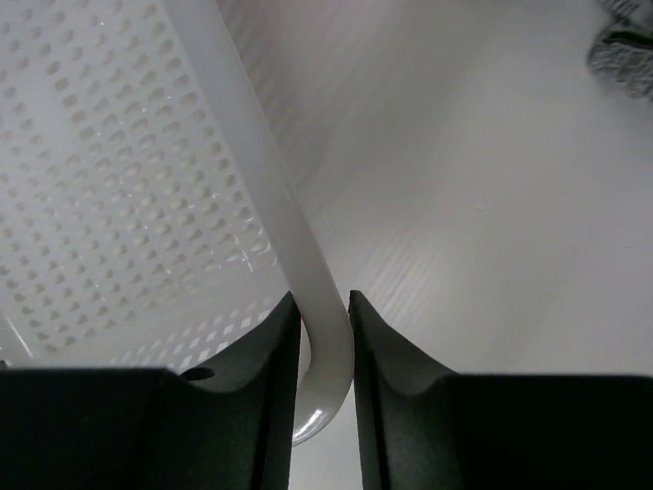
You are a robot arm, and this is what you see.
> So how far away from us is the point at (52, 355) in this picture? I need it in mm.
about 250 mm
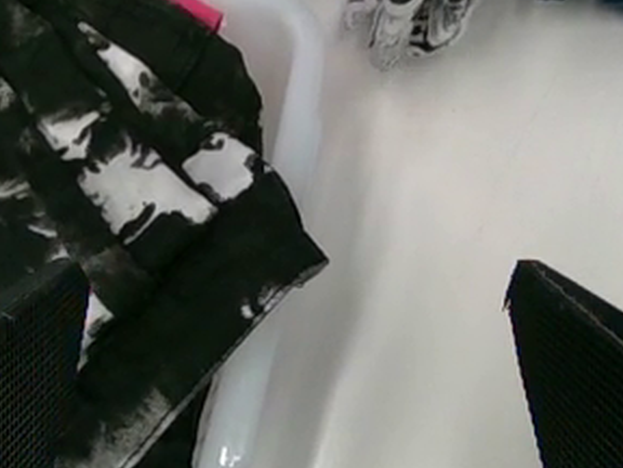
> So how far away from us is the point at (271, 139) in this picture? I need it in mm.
about 370 mm
